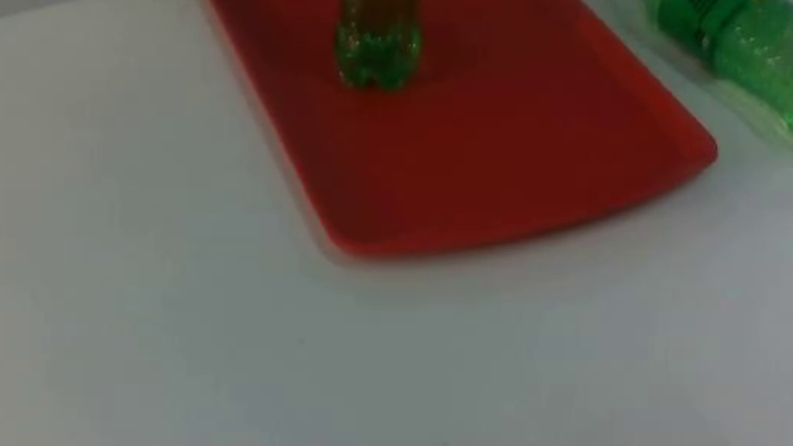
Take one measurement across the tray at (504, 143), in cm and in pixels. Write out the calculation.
Physical span: about 27.4 cm
Edge pixels: (261, 102), (678, 102)
Span in pixels = 678 - 261 = 417 px
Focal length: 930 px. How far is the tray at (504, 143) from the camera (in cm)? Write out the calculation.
Distance = focal length * physical span / span in pixels = 930 * 27.4 / 417 = 61.1 cm
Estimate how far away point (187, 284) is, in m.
0.531
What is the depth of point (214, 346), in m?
0.501
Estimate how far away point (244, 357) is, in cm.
49.6
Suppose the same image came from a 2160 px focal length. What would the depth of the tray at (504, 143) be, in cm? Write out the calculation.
Distance = focal length * physical span / span in pixels = 2160 * 27.4 / 417 = 141.9 cm
